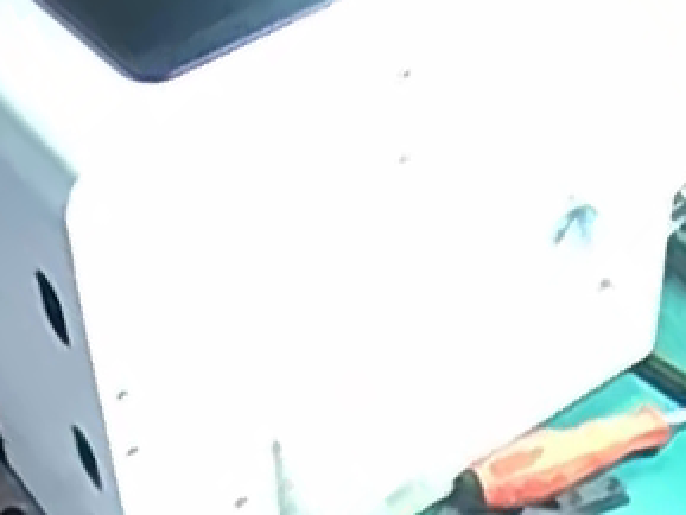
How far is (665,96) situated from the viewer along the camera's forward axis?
0.658 metres

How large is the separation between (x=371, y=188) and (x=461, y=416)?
164 mm

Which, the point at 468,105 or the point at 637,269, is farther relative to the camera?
the point at 637,269

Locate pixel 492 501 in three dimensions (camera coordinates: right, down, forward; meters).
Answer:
(0.070, 0.115, 0.716)

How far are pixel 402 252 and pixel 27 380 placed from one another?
0.234 m

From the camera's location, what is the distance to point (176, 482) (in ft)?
1.954

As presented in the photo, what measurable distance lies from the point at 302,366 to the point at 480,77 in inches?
5.58

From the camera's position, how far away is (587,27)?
2.043ft

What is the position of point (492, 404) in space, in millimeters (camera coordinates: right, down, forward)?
(70, 69, 719)

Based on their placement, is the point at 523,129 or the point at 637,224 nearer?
the point at 523,129

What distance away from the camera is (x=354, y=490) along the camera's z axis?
27.42 inches

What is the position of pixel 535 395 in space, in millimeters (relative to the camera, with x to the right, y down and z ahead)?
(92, 66, 735)

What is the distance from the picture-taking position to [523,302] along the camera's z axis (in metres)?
0.691

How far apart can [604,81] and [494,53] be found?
6.6cm

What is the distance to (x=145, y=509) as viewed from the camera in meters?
0.590

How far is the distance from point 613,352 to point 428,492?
11.6cm

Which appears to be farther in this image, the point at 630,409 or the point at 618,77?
the point at 630,409

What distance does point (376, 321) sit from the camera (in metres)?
0.644

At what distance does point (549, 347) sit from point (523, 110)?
0.147 meters

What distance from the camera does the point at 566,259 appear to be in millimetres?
686

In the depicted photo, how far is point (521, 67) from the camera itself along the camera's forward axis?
0.603m
